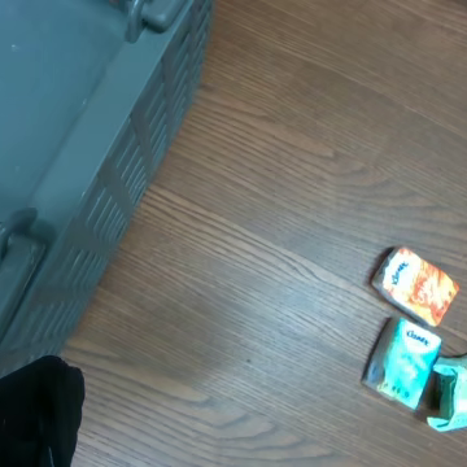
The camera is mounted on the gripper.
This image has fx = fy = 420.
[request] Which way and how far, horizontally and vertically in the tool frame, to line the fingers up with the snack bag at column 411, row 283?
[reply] 13.5cm to the right, then 15.7cm down
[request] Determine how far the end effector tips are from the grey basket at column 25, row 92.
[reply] 41.6cm
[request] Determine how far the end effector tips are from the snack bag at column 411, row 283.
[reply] 35.4cm
